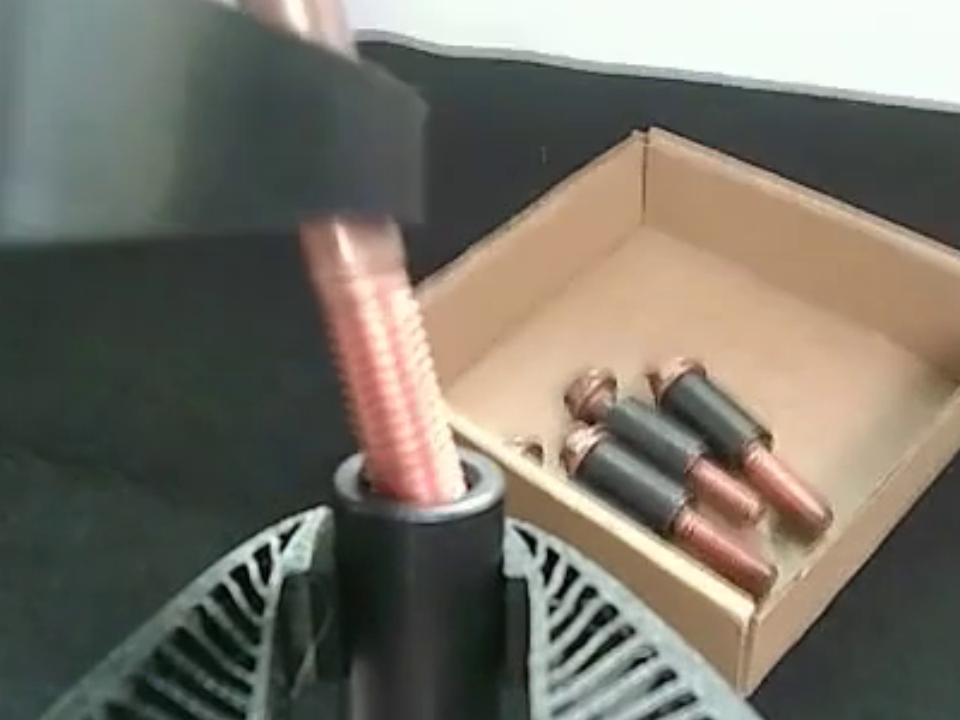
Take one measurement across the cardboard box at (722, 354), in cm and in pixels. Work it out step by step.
Physical size ~ 17.1 cm
Edge pixels: (541, 200), (906, 511)
Size in pixels = sqrt((906 - 541)**2 + (511 - 200)**2) = 480 px
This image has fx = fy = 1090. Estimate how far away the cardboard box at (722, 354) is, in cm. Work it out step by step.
Depth = focal length * physical size / size in pixels = 1090 * 17.1 / 480 = 38.8 cm
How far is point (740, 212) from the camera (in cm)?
41.4
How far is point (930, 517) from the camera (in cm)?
34.3
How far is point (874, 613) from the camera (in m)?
0.321
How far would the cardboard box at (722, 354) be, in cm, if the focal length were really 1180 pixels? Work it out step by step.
Depth = focal length * physical size / size in pixels = 1180 * 17.1 / 480 = 42.0 cm
